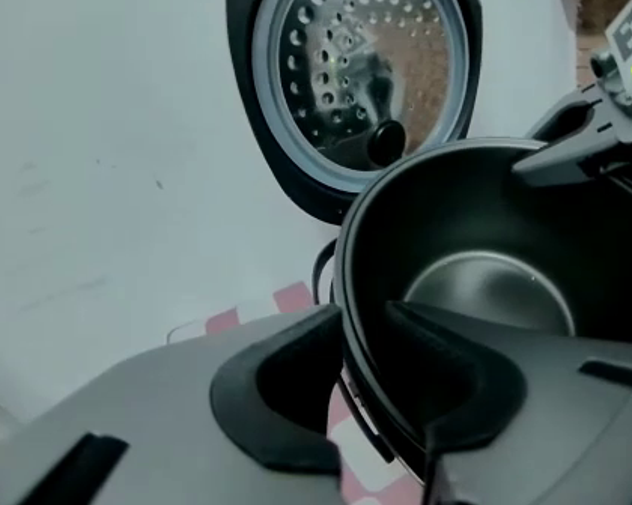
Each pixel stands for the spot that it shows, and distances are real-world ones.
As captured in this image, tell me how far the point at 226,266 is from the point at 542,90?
2.747 feet

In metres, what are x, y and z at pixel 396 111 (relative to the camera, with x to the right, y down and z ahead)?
(0.073, -0.132, 0.176)

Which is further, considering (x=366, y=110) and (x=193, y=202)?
(x=193, y=202)

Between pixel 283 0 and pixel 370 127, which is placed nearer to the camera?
pixel 283 0

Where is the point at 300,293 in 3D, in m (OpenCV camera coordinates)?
(-0.031, 0.080, 0.450)

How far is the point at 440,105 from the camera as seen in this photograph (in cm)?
18.8

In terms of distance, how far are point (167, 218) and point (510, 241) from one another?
1.386 ft

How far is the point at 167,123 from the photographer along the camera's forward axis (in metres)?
0.252

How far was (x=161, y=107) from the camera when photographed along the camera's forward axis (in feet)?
0.780

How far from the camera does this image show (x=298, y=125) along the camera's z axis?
0.151 meters

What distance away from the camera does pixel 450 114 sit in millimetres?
195

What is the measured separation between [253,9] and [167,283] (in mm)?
401

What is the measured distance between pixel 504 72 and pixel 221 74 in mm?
702

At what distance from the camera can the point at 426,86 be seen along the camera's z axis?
169 millimetres

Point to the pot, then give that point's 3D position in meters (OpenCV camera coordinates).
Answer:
(516, 256), at (0.172, 0.012, 0.153)

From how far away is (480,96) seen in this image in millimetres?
388

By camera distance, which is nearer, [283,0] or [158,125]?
[283,0]

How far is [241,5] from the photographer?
0.080 meters
